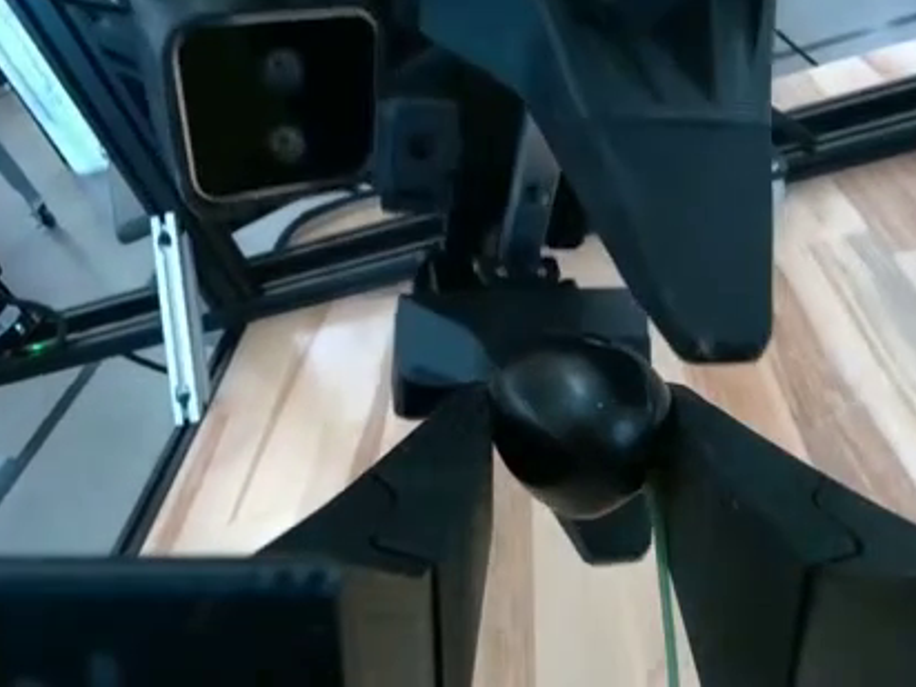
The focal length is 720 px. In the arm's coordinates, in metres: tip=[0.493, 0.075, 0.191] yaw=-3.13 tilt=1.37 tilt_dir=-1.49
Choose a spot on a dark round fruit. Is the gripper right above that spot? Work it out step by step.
Dark round fruit: at (576, 410)
Where the gripper would land: (577, 410)
Offset right in the image ≈ 0.003 m
Offset up in the image ≈ -0.014 m
Image right, in the arm's axes = (cos(yaw), sin(yaw)) = (cos(-3.13), sin(-3.13)) = (-1.000, -0.012)
Image up, in the arm's axes = (-sin(yaw), cos(yaw)) = (0.012, -1.000)
Move = offset right × image right + offset up × image up = 0.003 × (-1.000, -0.012) + (-0.014) × (0.012, -1.000) = (-0.003, 0.014) m
New position = tip + move = (0.493, 0.075) + (-0.003, 0.014) = (0.490, 0.089) m
Distance to move = √((-0.003)² + 0.014²) = 0.014 m
Lined up (within 0.02 m)? 0.014 < 0.02, so yes
